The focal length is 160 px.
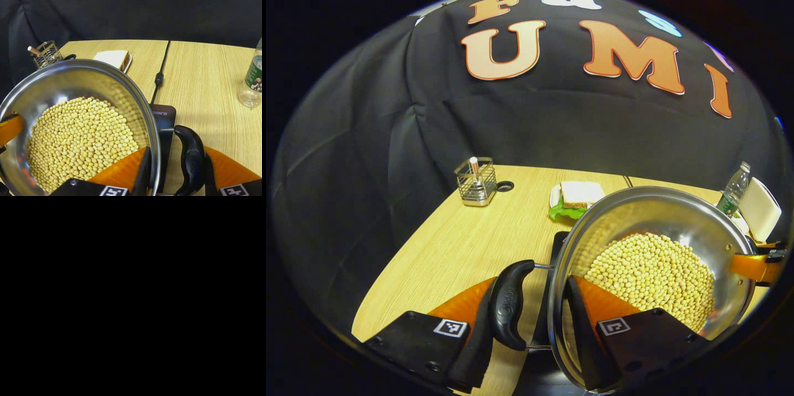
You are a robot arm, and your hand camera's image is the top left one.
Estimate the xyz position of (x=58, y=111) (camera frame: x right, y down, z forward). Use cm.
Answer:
(-11.6, 2.6, 22.6)

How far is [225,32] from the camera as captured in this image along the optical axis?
43.3cm

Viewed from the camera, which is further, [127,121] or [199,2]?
[199,2]

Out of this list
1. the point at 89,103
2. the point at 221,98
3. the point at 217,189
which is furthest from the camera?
the point at 221,98

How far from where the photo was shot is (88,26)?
59.0 cm

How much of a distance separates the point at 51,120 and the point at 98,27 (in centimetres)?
52.6

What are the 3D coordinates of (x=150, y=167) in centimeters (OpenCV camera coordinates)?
(1.1, 5.9, 10.5)

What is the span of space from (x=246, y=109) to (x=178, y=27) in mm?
410

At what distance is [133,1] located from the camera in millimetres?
453

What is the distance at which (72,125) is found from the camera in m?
0.204

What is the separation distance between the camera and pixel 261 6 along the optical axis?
284mm

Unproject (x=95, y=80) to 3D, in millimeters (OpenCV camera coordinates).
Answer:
(-48, -25, 200)

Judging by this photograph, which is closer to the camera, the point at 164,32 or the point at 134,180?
the point at 134,180

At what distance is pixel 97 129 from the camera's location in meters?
0.195

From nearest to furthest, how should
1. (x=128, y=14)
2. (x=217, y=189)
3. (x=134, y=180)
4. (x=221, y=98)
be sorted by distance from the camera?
(x=217, y=189) → (x=134, y=180) → (x=221, y=98) → (x=128, y=14)

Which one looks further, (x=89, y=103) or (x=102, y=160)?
(x=89, y=103)

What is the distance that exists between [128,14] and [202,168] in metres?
0.587

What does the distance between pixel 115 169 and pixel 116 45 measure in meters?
0.503

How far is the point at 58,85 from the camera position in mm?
223

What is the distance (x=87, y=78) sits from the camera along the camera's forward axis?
0.204 metres

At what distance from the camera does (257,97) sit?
0.230 meters

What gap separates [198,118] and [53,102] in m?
0.266

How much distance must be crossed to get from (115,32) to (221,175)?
64.7 cm
